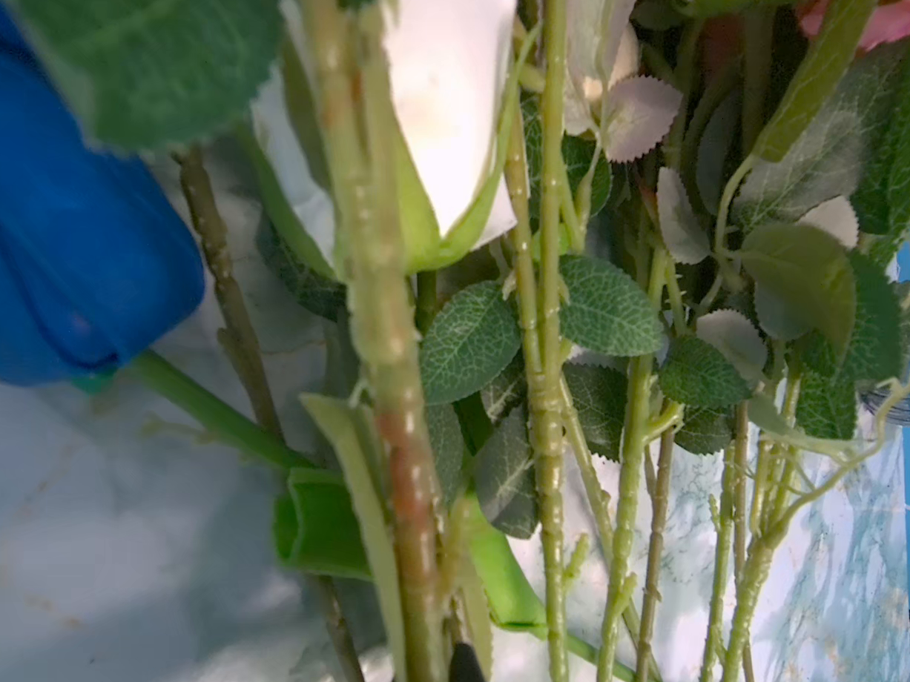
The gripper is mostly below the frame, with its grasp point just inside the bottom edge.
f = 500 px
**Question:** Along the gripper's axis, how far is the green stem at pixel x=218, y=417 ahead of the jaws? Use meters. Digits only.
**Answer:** 0.023

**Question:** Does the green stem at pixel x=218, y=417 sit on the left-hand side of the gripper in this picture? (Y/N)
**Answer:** Y.

